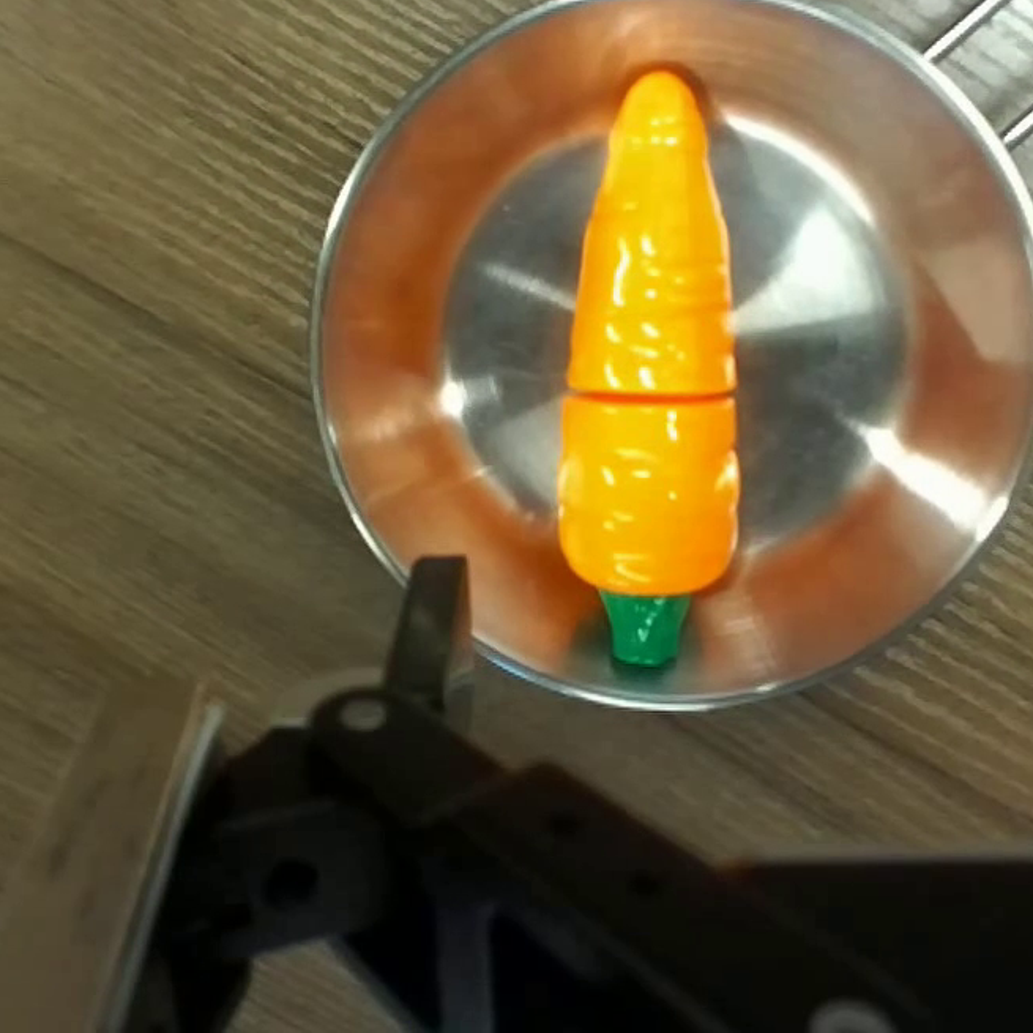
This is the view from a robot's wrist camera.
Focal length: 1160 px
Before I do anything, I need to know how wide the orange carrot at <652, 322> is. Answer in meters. 0.030 meters
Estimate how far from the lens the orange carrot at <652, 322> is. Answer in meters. 0.199 meters
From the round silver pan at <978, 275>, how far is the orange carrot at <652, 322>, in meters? 0.063 meters
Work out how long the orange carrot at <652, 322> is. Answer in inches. 4.3 inches
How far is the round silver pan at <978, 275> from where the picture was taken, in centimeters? 21.3 centimeters
